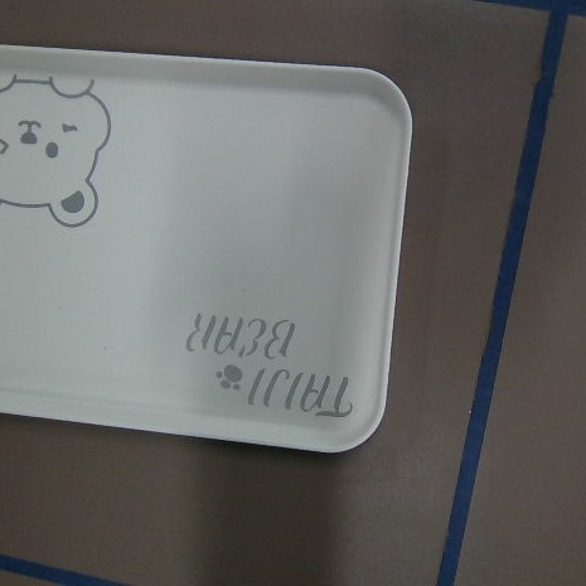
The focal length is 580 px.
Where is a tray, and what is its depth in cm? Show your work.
Pixel: (173, 227)
Edge pixels: (156, 430), (179, 57)
Span in the image = sqrt((179 - 156)^2 + (430 - 57)^2) = 374 px
Real span: about 22.5 cm
Depth = focal length * real span / span in the image = 580 * 22.5 / 374 = 34.9 cm
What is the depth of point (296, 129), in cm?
34.4
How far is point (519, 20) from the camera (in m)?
0.33
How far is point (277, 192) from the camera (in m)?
0.35
